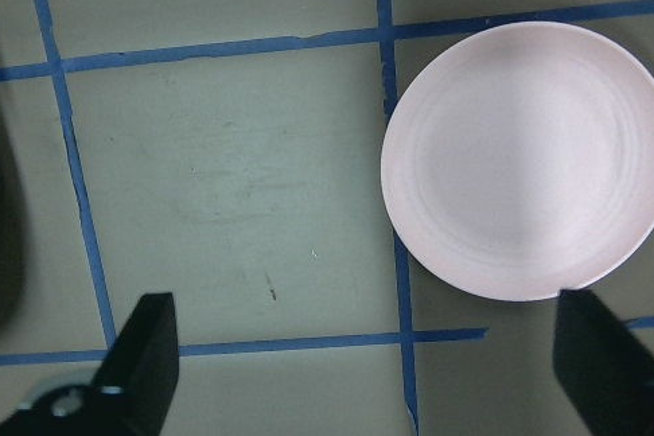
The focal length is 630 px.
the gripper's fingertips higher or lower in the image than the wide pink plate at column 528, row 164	Lower
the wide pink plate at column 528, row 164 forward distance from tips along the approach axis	11.6 inches
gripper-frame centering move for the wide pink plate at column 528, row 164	Right by 5.2 inches, down by 1.1 inches
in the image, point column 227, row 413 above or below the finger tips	Below
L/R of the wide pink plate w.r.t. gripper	Right
